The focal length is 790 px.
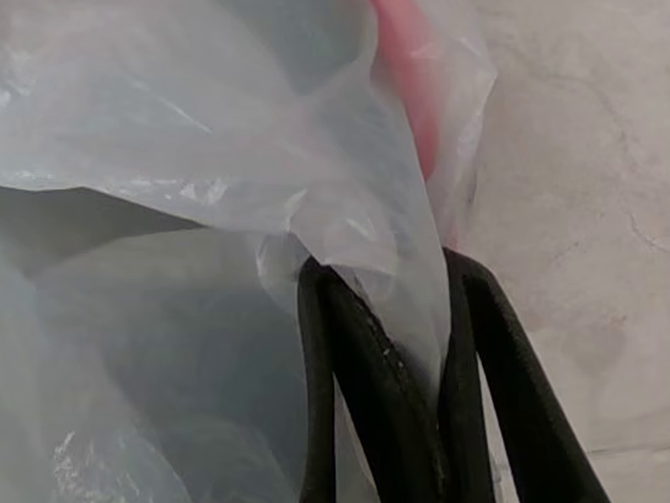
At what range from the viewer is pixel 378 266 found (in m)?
0.113

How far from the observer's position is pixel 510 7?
330 mm

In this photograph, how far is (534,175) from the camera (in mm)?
357

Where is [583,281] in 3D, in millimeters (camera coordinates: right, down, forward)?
(118, 14, 372)

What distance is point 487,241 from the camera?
1.217ft

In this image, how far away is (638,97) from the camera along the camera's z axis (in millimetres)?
339

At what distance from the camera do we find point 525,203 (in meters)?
0.362

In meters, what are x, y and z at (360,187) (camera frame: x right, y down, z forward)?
(0.004, -0.009, 0.119)

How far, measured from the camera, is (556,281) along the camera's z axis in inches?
14.73

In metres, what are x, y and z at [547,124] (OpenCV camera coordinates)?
(0.093, -0.055, 0.348)

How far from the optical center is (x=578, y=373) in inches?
15.31

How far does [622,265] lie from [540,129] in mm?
76

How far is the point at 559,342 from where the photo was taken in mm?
385
